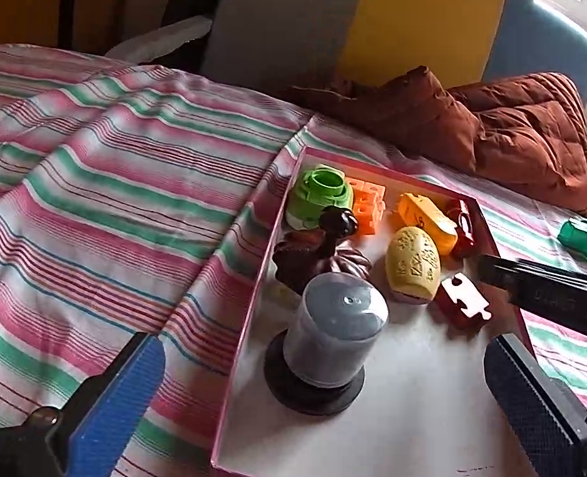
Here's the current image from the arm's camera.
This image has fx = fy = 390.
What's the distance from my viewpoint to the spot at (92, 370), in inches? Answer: 7.2 in.
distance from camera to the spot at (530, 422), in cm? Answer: 7.5 cm.
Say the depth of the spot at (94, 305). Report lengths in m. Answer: 0.219 m.
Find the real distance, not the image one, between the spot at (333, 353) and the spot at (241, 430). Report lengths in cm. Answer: 6.6 cm.
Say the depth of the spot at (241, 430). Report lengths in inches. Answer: 7.1 in.
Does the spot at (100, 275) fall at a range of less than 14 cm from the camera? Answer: No.
